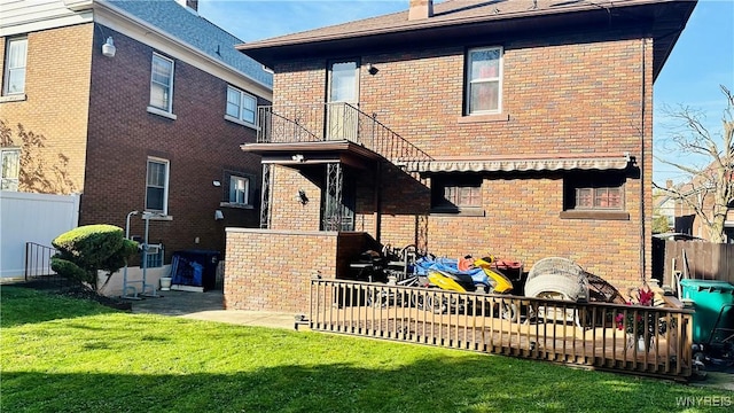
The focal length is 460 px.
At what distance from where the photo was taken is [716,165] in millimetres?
15812

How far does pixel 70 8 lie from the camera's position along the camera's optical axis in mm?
11859

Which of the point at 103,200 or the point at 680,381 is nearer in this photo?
the point at 680,381

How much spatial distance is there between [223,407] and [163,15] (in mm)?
14346

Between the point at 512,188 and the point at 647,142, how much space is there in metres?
2.75

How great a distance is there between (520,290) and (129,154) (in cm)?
1098

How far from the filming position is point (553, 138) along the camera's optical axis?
983cm

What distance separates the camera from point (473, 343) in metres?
6.73

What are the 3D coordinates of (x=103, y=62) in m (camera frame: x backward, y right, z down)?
(-12.09, -6.98, -3.82)

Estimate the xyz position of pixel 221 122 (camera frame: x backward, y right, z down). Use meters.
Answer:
(-16.59, -5.28, -3.07)

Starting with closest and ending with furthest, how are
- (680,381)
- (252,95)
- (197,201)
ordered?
(680,381) < (197,201) < (252,95)

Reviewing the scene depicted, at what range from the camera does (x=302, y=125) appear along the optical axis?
11.9m

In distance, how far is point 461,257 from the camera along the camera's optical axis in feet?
33.6

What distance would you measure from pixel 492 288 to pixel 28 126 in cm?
1288

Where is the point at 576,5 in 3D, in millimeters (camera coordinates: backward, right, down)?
(-9406, 4319, -4153)

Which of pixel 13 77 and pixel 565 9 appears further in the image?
pixel 13 77

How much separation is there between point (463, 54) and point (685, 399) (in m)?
8.11

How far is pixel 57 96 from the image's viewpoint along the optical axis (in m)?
12.1

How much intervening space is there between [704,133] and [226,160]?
670 inches

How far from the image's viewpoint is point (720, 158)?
50.6ft

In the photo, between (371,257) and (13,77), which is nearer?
(371,257)

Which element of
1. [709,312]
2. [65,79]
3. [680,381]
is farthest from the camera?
[65,79]

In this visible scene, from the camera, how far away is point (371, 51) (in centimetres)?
1149
